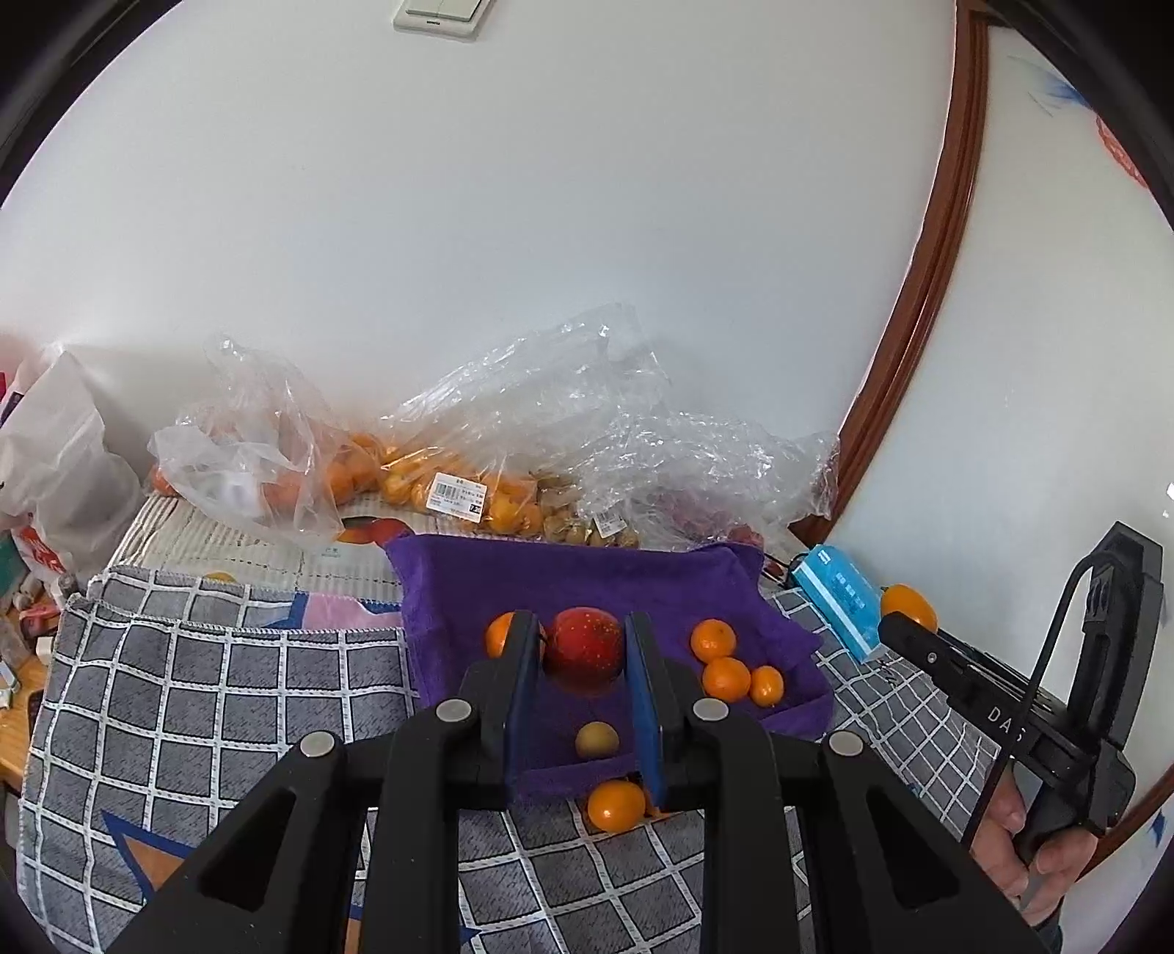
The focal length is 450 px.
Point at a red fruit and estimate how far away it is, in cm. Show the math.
Position in the image: (585, 647)
Edges: (577, 694), (594, 608)
Span in pixels = √((594 - 577)² + (694 - 608)²) = 88 px
Physical span ≈ 2.3 cm
Depth = focal length × physical span / span in pixels = 450 × 2.3 / 88 = 11.8 cm
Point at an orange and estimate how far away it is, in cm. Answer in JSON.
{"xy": [727, 677], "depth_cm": 32.7}
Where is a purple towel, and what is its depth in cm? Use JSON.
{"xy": [458, 581], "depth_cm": 33.1}
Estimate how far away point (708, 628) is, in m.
0.369
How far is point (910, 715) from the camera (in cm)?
37.3
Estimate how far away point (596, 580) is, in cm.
40.9
